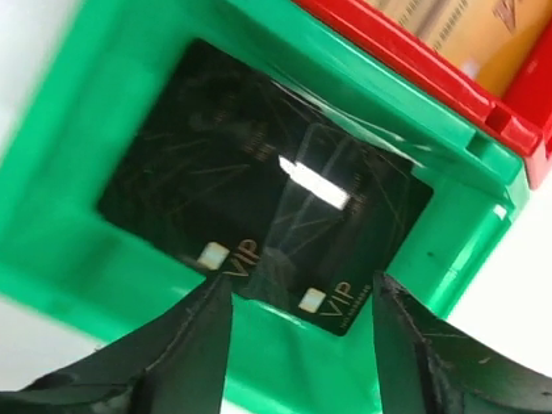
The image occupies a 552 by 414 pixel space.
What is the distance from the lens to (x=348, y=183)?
23.2 centimetres

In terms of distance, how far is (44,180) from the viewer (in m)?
0.167

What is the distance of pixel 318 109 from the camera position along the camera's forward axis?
22.3 centimetres

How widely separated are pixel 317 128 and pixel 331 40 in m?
0.075

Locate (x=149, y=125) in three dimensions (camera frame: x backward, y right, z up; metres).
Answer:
(-0.220, -0.053, 0.034)

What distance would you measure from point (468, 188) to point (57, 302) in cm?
16.5

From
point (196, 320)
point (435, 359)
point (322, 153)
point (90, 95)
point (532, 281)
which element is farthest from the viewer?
point (532, 281)

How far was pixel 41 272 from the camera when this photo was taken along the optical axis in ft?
0.531

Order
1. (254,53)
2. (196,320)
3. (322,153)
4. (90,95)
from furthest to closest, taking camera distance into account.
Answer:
(322,153) → (254,53) → (90,95) → (196,320)

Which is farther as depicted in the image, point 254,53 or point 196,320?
point 254,53

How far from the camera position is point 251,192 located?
0.748 ft

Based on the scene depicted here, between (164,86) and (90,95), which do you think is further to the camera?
(164,86)

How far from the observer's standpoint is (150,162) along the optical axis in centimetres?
22.2

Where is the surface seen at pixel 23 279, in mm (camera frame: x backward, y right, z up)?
(-156, -76, -22)

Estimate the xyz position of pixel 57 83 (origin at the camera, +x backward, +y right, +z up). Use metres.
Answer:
(-0.148, -0.062, 0.035)

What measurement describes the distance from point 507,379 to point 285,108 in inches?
6.56

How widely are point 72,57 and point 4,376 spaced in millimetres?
172

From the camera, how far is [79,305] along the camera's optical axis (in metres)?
0.160

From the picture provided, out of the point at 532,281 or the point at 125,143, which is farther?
the point at 532,281

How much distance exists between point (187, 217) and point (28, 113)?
0.091m

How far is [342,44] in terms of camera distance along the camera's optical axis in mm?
152

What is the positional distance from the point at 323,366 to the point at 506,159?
114 mm

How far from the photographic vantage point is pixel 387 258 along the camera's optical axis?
0.241m
